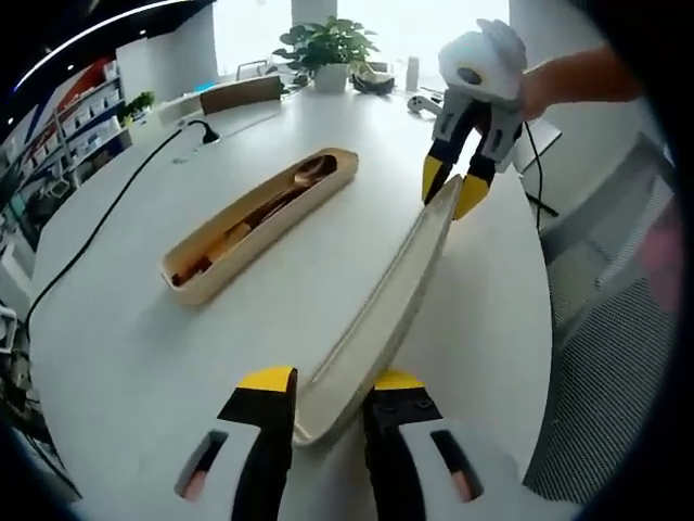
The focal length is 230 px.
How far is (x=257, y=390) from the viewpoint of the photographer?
0.081 m

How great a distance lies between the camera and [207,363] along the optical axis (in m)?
0.125

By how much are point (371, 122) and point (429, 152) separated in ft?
1.046

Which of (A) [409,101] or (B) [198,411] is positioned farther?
(A) [409,101]

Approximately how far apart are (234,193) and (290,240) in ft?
0.382

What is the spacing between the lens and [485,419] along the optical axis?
0.332 ft

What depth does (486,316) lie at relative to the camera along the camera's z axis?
15.1 centimetres

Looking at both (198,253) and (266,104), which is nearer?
(198,253)

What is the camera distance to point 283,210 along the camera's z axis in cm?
18.6

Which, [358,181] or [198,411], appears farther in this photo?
[358,181]

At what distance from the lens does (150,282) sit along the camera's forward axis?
0.163m

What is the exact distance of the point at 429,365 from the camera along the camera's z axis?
0.130 metres

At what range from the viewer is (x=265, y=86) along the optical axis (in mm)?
624

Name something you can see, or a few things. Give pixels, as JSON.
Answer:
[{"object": "white table", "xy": [142, 358]}, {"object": "black cable", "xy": [105, 216]}, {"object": "potted plant", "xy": [325, 49]}]

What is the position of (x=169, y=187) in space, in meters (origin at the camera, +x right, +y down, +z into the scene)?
(-0.264, -0.116, 0.272)

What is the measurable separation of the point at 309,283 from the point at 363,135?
335 millimetres

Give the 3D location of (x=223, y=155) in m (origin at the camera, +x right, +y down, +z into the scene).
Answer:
(-0.198, -0.182, 0.329)

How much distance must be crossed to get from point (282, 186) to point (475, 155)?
19.4 centimetres
